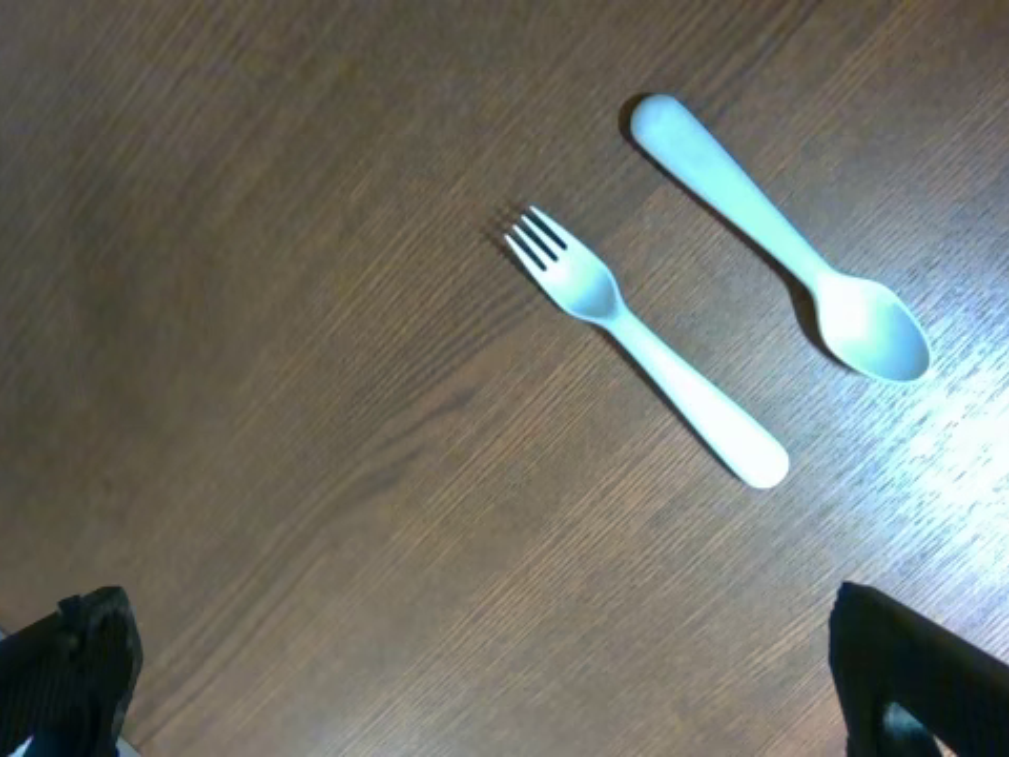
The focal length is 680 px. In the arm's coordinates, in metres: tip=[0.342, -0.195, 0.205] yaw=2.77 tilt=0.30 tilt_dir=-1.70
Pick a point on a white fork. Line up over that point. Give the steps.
White fork: pixel (564, 266)
Spot straight below the gripper: (505, 389)
Gap right in the image: about 0.025 m
Gap up in the image: about 0.055 m
Image right, in the arm's axes = (cos(yaw), sin(yaw)) = (cos(2.77), sin(2.77)) = (-0.932, 0.363)
Image up, in the arm's axes = (-sin(yaw), cos(yaw)) = (-0.363, -0.932)
Move = gap right * image right + gap up * image up = 0.025 * (-0.932, 0.363) + 0.055 * (-0.363, -0.932) = (-0.043, -0.042) m
Target = tip + move = (0.342, -0.195) + (-0.043, -0.042) = (0.299, -0.237) m
Distance to move = sqrt((-0.043)^2 + (-0.042)^2) = 0.060 m
Lined up before the move (within 0.02 m)? 0.060 >= 0.02, so no
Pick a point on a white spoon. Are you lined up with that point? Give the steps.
White spoon: pixel (873, 333)
Spot straight below the gripper: (505, 389)
Gap right in the image: about 0.154 m
Gap up in the image: about 0.027 m
Image right, in the arm's axes = (cos(yaw), sin(yaw)) = (cos(2.77), sin(2.77)) = (-0.932, 0.363)
Image up, in the arm's axes = (-sin(yaw), cos(yaw)) = (-0.363, -0.932)
Move = gap right * image right + gap up * image up = 0.154 * (-0.932, 0.363) + 0.027 * (-0.363, -0.932) = (-0.153, 0.031) m
Target = tip + move = (0.342, -0.195) + (-0.153, 0.031) = (0.189, -0.164) m
Distance to move = sqrt((-0.153)^2 + 0.031^2) = 0.156 m
Lined up (within 0.02 m)? 0.156 >= 0.02, so no
